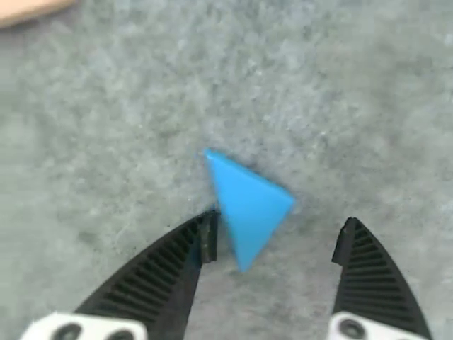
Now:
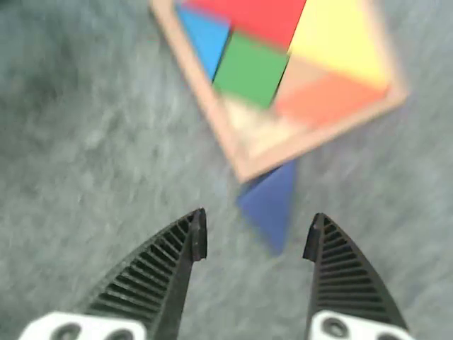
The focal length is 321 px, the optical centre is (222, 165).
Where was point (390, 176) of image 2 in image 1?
[75, 183]
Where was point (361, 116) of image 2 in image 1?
out of view
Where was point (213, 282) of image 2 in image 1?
out of view
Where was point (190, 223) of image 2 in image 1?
on the gripper
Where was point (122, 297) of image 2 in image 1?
on the gripper
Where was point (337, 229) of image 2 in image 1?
on the gripper
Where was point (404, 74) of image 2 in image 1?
out of view
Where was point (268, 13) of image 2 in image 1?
out of view
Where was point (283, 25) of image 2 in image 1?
out of view
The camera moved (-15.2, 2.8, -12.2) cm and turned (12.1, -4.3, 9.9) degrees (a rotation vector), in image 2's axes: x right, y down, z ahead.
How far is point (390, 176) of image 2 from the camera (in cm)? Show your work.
Same point in image 1: (75, 183)
Lens distortion: small
With the camera's turn undone = (75, 183) rotated by (-12.1, 4.3, -9.9) degrees = (109, 275)
Disparity in x = 109 - 390 = -281 px
Pixels from centre = 109 - 222 = -113 px
Depth = (focal length · move right - pixels from centre · move ahead) / disparity = (321 · (-15.2) - (-113) · (-12.2)) / (-281) = (-4879.2 - 1378.6) / (-281) = -6257.8 / (-281) = 22.3 cm
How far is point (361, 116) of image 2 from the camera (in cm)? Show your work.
Same point in image 1: out of view, so can't triangulate
Depth by eye ≈ 20.4 cm
